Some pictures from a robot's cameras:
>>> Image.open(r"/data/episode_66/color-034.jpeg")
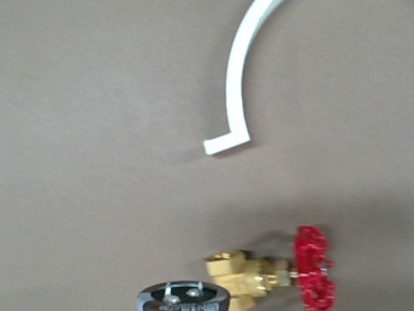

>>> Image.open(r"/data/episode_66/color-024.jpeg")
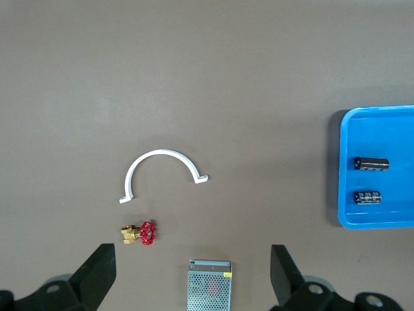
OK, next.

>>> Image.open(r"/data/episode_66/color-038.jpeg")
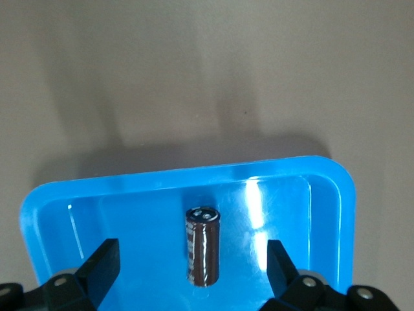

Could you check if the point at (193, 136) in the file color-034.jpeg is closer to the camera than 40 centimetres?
Yes
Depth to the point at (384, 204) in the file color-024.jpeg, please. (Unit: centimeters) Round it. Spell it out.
Fifty-nine centimetres
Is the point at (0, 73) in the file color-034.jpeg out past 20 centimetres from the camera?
Yes
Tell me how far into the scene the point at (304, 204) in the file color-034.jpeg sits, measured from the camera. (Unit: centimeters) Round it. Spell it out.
Twenty-nine centimetres
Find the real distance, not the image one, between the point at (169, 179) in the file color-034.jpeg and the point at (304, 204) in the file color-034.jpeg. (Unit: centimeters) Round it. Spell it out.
Nine centimetres
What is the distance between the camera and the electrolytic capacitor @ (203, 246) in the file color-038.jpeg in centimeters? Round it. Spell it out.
Twenty centimetres
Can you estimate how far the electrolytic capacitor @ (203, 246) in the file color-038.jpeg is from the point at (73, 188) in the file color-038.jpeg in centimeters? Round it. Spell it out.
Eleven centimetres
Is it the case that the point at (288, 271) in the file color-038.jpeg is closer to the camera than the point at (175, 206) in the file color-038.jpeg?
Yes
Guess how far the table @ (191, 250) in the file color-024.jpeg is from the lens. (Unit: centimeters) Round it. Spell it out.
Sixty-two centimetres
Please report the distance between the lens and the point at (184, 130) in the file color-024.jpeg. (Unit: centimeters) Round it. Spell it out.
Fifty-eight centimetres
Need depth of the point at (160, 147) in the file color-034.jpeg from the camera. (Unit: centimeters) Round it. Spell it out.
Thirty centimetres
